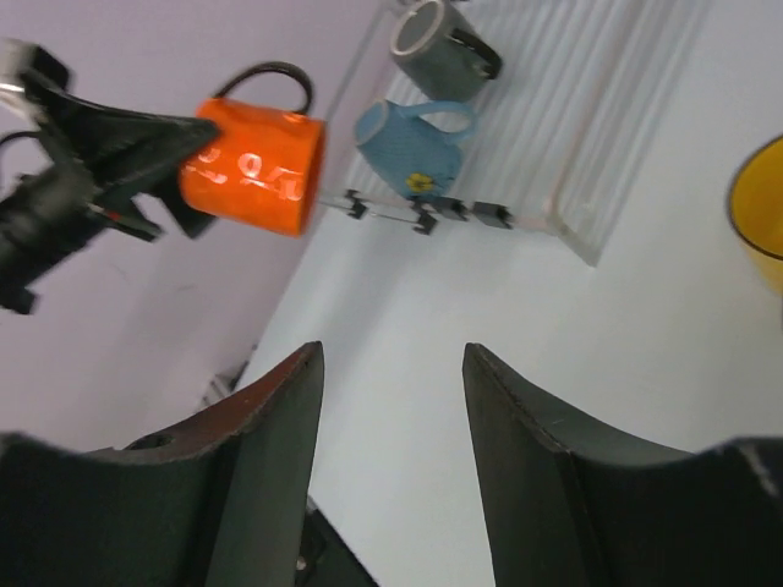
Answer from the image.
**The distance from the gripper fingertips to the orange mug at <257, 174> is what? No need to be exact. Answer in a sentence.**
The orange mug at <257, 174> lies roughly 0.22 meters from the fingertips.

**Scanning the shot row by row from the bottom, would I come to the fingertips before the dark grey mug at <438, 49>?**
Yes.

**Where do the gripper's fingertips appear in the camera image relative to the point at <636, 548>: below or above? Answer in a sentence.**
In the camera image, the gripper's fingertips are above the point at <636, 548>.

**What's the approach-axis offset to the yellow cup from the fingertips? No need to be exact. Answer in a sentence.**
The yellow cup lies ahead of the gripper tips, along the gripper axis, by 0.15 meters.

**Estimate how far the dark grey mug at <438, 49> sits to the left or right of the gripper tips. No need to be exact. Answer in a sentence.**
Compared with the fingertips, the dark grey mug at <438, 49> sits off to the side by 0.04 meters right.

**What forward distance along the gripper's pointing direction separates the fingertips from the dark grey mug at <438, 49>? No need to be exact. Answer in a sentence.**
Depth-wise, along the approach, the dark grey mug at <438, 49> lies in front of the fingers by 0.43 meters.

